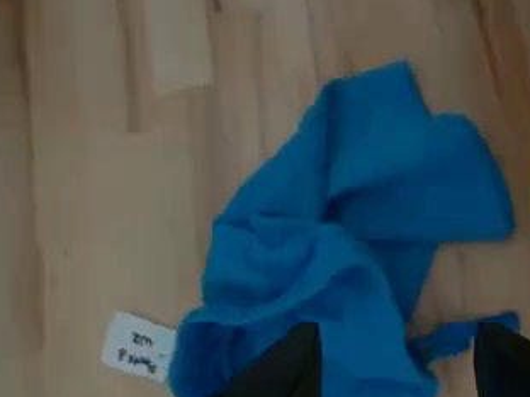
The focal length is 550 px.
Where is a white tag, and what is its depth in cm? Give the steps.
Location: (140, 341)
Opposite edges: (131, 373), (146, 321)
Size in the image = √((146 − 131)² + (373 − 321)²) = 54 px
True size ≈ 3.4 cm
Depth = focal length × true size ÷ size in the image = 550 × 3.4 ÷ 54 = 34.6 cm
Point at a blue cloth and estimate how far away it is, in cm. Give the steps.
Location: (381, 185)
Opposite edges: (231, 202), (430, 358)
Size in the image = √((430 − 231)² + (358 − 202)²) = 253 px
True size ≈ 14.8 cm
Depth = focal length × true size ÷ size in the image = 550 × 14.8 ÷ 253 = 32.2 cm
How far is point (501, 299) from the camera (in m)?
0.34
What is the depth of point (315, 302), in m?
0.28
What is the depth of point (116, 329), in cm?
35.5
